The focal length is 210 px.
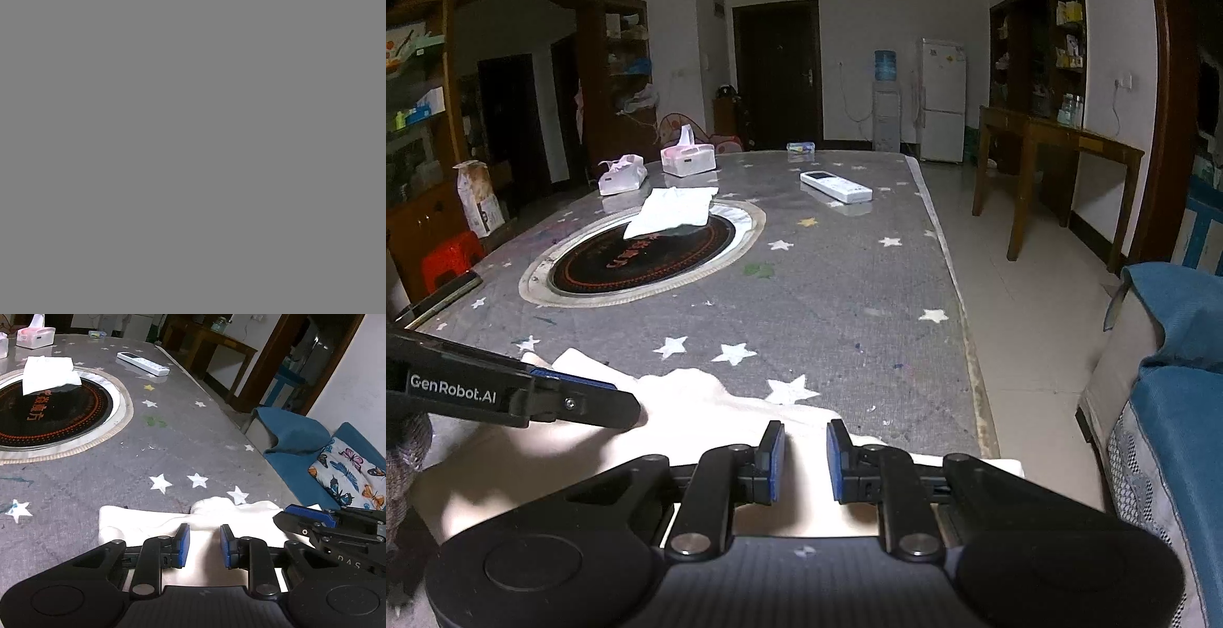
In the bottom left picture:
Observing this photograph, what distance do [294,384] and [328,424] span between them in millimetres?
1717

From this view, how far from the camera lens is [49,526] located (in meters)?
0.136

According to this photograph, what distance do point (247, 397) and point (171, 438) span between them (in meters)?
2.298

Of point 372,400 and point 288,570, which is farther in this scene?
point 372,400

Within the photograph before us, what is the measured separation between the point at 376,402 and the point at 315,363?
239.1 centimetres

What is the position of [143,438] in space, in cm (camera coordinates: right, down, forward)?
(-6.3, -4.1, 26.2)

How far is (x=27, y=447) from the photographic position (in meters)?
0.183

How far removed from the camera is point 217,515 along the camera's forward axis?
0.604 ft

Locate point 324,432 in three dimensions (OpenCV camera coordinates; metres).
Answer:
(0.908, -0.276, 1.253)

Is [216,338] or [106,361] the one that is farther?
[216,338]

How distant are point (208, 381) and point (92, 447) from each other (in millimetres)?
2916

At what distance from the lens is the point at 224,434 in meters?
0.351

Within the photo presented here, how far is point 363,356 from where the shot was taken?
3.548ft

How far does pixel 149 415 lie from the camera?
1.020 feet

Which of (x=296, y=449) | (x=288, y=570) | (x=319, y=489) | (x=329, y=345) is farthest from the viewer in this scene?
(x=329, y=345)

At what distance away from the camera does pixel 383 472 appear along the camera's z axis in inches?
38.25

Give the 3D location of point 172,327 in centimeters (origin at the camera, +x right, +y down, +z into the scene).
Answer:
(-26.8, -170.8, 208.1)

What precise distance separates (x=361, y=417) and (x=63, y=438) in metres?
1.805

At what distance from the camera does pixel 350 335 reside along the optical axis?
113.0 centimetres

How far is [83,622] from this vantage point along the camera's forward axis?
4.0cm

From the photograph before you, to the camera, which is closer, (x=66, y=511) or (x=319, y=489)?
(x=66, y=511)

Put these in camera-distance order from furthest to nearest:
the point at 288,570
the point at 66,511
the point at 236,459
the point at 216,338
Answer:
the point at 216,338 > the point at 236,459 > the point at 66,511 > the point at 288,570

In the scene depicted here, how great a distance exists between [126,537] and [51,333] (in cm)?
65.5
